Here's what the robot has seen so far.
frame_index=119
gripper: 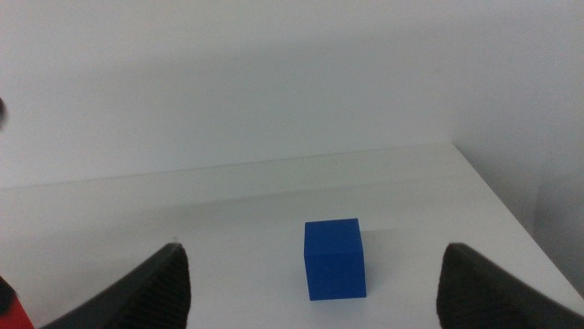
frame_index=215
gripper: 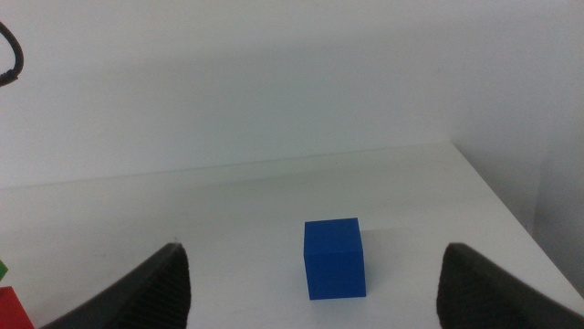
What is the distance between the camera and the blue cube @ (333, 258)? It's about 13.4 inches away.
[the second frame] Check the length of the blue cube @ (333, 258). That's around 2.7 inches.
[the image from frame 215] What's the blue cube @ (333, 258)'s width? I'd estimate 1.9 inches.
